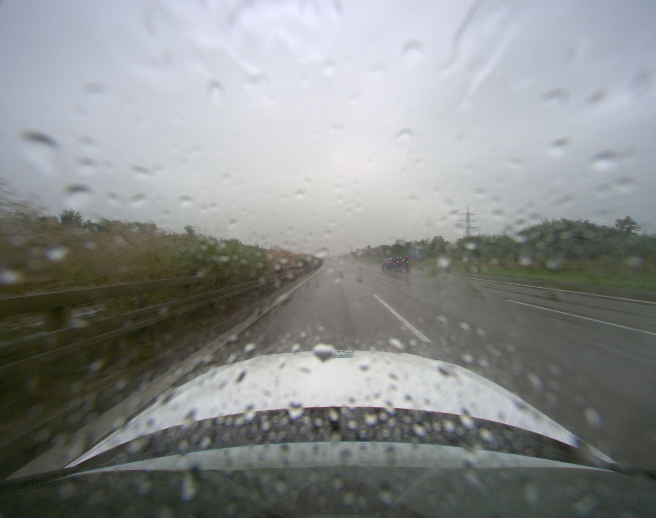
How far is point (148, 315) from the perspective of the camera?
416 cm

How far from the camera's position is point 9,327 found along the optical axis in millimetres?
2855

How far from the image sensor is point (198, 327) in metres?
5.20

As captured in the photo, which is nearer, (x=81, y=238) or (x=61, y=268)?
(x=61, y=268)

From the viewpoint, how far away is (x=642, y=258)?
14.5 metres

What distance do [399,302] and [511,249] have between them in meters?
25.2

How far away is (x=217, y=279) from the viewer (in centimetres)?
660

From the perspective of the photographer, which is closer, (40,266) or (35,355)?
(35,355)

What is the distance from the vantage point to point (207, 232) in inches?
246

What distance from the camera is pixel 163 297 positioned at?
540 cm

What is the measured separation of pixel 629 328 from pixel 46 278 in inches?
415

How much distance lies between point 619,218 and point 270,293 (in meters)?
24.1

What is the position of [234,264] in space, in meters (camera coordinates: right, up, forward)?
(-3.00, -0.20, 7.49)

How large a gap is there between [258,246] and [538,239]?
25180 millimetres

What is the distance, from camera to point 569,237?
1946 centimetres

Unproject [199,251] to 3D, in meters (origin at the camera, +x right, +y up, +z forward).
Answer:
(-3.24, 0.16, 5.95)

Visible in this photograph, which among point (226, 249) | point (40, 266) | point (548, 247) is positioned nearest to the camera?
point (40, 266)

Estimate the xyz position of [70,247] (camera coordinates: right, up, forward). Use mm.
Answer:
(-3808, 148, 3562)

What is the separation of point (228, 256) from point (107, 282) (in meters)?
3.18

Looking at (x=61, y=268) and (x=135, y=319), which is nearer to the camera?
(x=61, y=268)

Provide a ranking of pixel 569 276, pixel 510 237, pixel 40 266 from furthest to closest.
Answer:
pixel 510 237 > pixel 569 276 > pixel 40 266

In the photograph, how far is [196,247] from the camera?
6.05 meters

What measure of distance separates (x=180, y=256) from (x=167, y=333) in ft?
5.62
